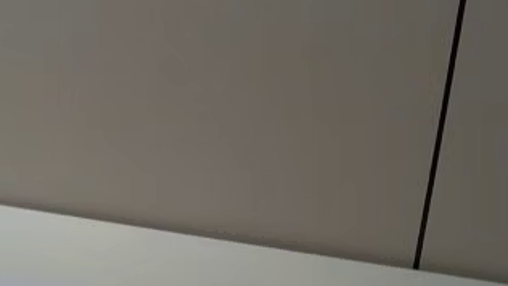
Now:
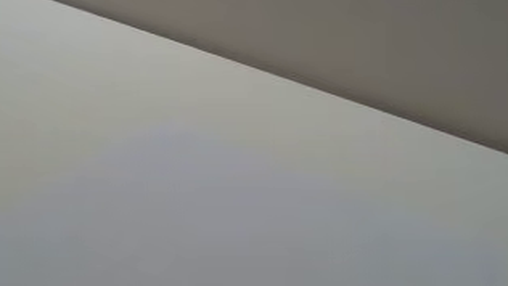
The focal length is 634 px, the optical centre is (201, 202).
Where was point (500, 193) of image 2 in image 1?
[266, 277]
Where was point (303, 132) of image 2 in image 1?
[119, 261]
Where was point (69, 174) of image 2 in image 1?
out of view
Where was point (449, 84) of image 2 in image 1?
[221, 203]
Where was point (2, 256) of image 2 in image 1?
out of view
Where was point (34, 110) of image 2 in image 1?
out of view
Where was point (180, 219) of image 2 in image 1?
out of view
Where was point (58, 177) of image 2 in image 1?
out of view
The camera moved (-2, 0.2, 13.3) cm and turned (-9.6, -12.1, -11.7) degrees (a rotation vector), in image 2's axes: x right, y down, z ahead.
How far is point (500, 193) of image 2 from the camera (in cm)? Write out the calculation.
In image 1: (266, 277)
Lens distortion: small
With the camera's turn undone = (266, 277) rotated by (9.6, 12.1, 11.7) degrees = (398, 198)
Parallax in x = 398 - 500 = -102 px
Pixels from centre = 398 - 201 = 197 px
Depth = (focal length * move right - pixels from centre * move ahead) / parallax = (634 * (-2) - 197 * 13.3) / (-102) = (-1268 - 2620.1) / (-102) = -3888.1 / (-102) = 38.1 cm
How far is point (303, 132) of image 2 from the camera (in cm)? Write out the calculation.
In image 1: (119, 261)
Lens distortion: small
With the camera's turn undone = (119, 261) rotated by (9.6, 12.1, 11.7) degrees = (254, 151)
Parallax in x = 254 - 303 = -49 px
Pixels from centre = 254 - 201 = 53 px
Depth = (focal length * move right - pixels from centre * move ahead) / parallax = (634 * (-2) - 53 * 13.3) / (-49) = (-1268 - 704.9) / (-49) = -1972.9 / (-49) = 40.3 cm
